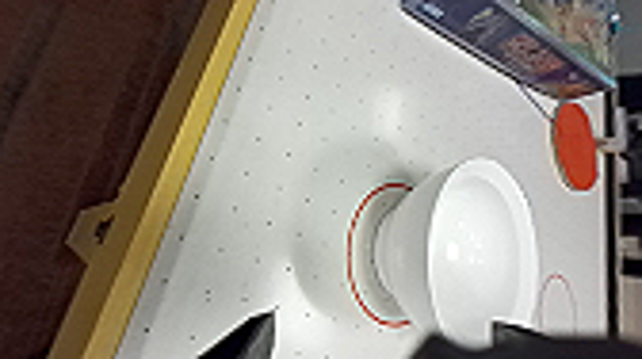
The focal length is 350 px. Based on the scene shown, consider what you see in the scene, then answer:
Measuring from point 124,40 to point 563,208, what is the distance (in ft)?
3.501

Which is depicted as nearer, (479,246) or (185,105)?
(185,105)

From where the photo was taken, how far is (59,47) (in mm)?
840

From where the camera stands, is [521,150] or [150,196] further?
[521,150]

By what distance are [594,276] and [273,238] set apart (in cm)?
62.0

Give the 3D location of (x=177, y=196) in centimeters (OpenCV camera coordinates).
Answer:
(-7.7, 0.9, 18.7)

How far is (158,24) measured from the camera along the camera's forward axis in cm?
97.9

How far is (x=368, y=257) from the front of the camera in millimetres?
287

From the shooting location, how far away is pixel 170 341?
0.636 ft

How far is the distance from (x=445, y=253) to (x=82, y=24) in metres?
1.016

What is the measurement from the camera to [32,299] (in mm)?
749

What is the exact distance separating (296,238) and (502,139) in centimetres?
33.6

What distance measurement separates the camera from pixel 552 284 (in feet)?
1.604

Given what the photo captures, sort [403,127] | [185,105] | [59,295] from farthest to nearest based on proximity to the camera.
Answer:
[59,295] → [403,127] → [185,105]

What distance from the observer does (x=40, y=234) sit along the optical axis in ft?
2.519

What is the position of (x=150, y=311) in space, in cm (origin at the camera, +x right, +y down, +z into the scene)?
(-9.3, 7.2, 19.0)

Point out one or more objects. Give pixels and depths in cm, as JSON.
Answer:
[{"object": "orange-red bowl", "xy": [575, 147], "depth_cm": 57.1}, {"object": "white bowl", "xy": [468, 253], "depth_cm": 31.2}]

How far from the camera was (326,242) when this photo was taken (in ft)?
0.865
